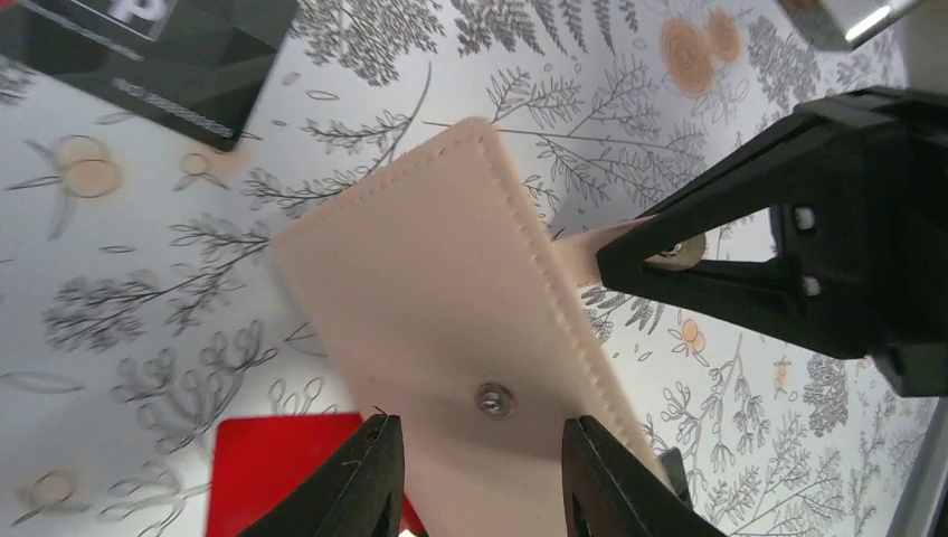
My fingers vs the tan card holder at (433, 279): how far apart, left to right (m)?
left by 0.011 m
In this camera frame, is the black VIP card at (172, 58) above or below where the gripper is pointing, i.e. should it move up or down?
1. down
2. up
2. up
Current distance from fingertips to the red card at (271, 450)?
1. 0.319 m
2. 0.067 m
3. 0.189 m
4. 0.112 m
2. 0.067 m
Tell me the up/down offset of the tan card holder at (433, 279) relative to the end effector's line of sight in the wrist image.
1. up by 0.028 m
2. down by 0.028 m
1. up by 0.028 m
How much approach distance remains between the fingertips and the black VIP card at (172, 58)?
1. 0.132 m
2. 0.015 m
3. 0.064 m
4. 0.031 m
3. 0.064 m
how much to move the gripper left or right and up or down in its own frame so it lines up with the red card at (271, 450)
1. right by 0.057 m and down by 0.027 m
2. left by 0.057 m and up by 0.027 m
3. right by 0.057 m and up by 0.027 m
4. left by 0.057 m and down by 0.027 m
4. left by 0.057 m and down by 0.027 m
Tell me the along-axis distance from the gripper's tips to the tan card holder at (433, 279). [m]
0.016 m
